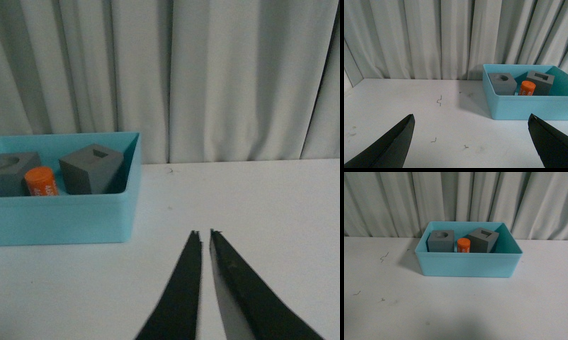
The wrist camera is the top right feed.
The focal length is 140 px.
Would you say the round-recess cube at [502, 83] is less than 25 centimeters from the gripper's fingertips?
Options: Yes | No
No
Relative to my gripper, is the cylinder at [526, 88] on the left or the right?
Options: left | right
right
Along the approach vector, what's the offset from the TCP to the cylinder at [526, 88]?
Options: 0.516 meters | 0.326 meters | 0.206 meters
0.326 meters
